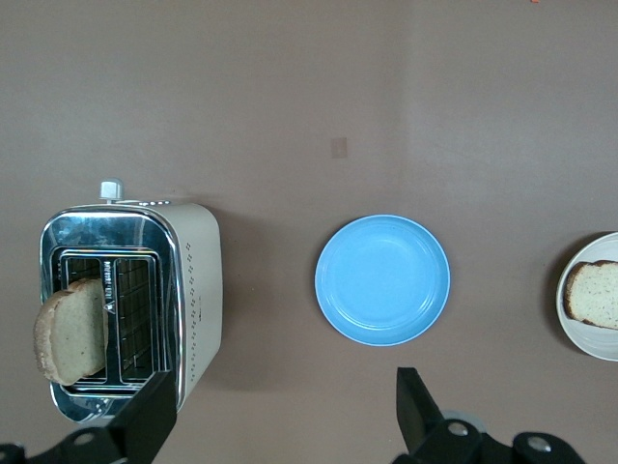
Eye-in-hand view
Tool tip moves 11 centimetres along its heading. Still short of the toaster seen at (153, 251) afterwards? yes
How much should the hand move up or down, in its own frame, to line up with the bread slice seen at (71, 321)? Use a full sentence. The gripper's vertical error to the bread slice seen at (71, 321), expressed in its own frame, is 4.3 centimetres down.
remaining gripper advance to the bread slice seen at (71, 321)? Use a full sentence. In the gripper's forward direction, the gap from the tips to the bread slice seen at (71, 321) measures 21.2 centimetres.
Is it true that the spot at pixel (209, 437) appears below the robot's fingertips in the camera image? Yes.
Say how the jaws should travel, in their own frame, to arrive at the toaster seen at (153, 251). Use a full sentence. The fingertips will meet the toaster seen at (153, 251) after a gripper-frame move of 15.6 centimetres left, 2.6 centimetres up and 22.7 centimetres forward.
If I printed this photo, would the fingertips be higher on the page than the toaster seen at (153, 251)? No.
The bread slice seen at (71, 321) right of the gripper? no
